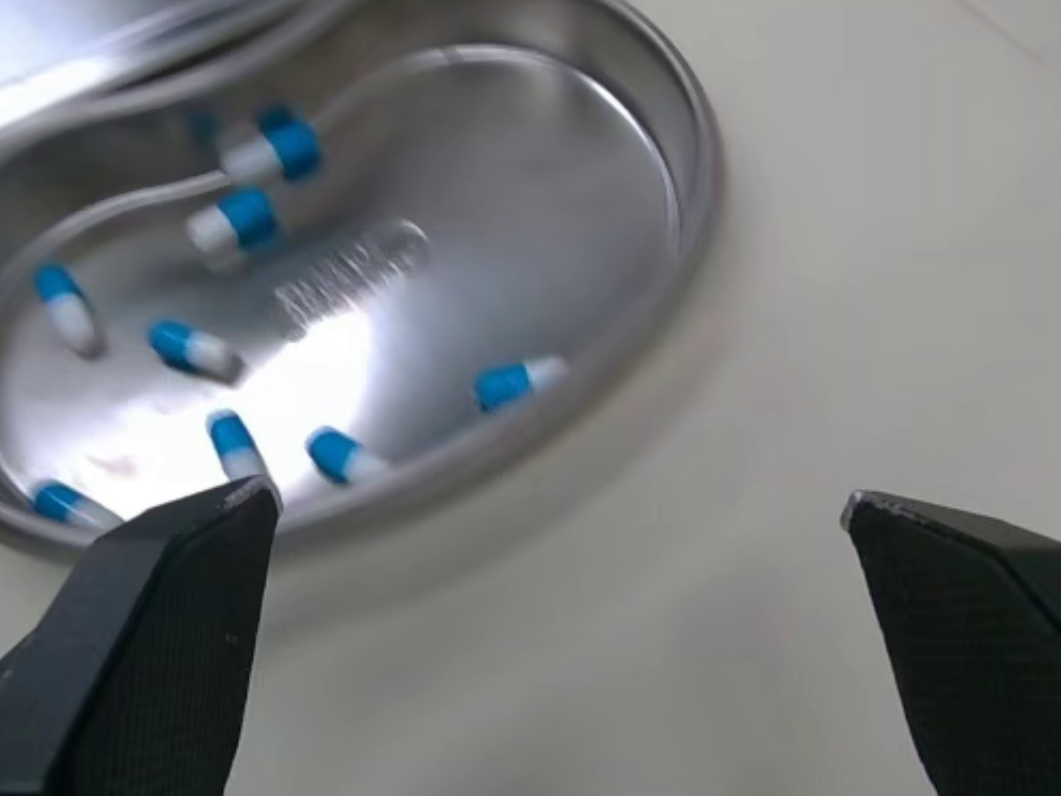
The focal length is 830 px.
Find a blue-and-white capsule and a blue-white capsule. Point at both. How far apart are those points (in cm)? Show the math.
Blue-and-white capsule: pixel (69, 309), depth ≈ 17.6 cm
Blue-white capsule: pixel (495, 386), depth ≈ 16.8 cm
Offset in the image plane ≈ 9.3 cm
Depth offset = 17.6 - 16.8 = 0.8 cm
Straight-line distance = √(offset in the image plane² + depth offset²) = √(9.3² + 0.8²) = 9.3 cm
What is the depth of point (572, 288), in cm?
18.5
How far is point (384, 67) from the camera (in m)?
0.21
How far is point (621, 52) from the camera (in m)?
0.19
